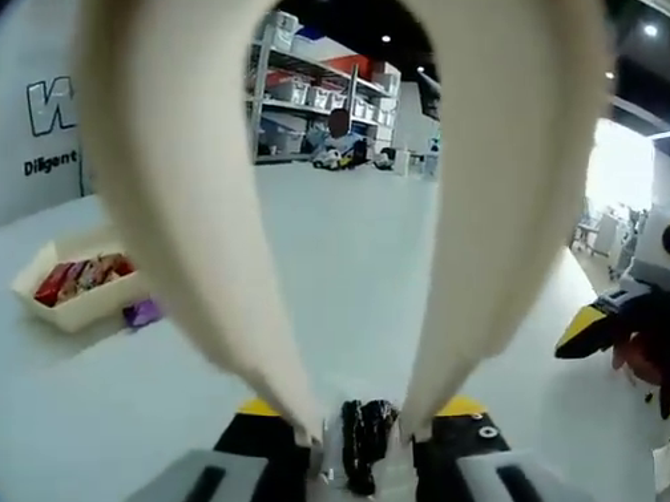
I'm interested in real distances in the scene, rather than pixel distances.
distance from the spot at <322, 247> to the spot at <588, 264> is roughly 166.5 in
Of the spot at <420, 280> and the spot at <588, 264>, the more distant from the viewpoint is the spot at <588, 264>.
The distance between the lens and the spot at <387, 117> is 167.9 in.
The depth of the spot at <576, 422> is 3.9 in.
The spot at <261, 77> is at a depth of 79.7 in.
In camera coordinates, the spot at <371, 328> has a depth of 7.8 in.
